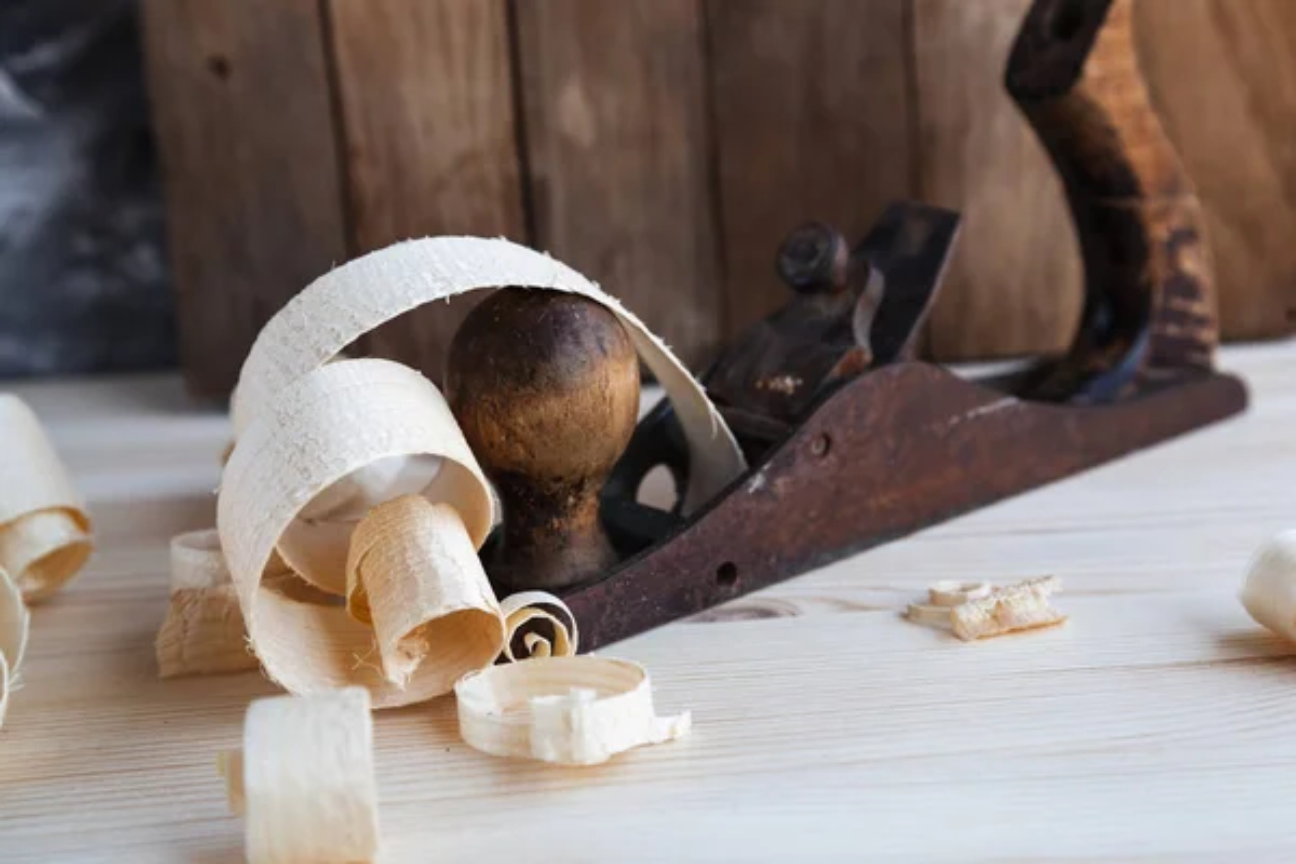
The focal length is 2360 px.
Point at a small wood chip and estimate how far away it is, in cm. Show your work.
Location: (1009, 610)
Edge pixels: (955, 625), (1059, 588)
Apparent size = sqrt((1059 - 955)^2 + (625 - 588)^2) = 110 px
Real size ≈ 2.7 cm
Depth = focal length * real size / apparent size = 2360 * 2.7 / 110 = 57.9 cm
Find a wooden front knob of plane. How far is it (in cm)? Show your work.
Location: (545, 426)
Edge pixels: (538, 290), (554, 590)
Apparent size = sqrt((554 - 538)^2 + (590 - 290)^2) = 300 px
Real size ≈ 7.4 cm
Depth = focal length * real size / apparent size = 2360 * 7.4 / 300 = 58.2 cm
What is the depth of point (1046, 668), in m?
0.56
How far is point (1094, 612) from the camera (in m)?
0.59
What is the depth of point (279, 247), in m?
0.85
